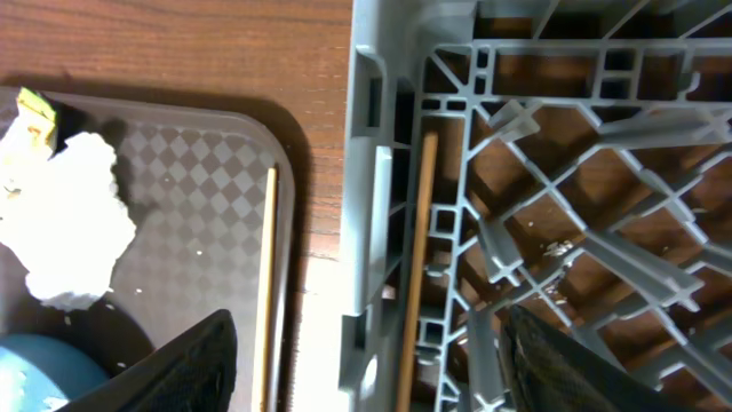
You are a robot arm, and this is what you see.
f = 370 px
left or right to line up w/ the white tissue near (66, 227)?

left

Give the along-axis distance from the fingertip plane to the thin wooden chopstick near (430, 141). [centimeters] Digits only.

12.9

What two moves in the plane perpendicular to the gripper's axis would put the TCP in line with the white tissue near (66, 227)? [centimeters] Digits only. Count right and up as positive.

[-21.6, -5.5]

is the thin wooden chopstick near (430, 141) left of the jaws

No

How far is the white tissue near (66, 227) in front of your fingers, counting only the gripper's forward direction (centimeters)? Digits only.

16.2

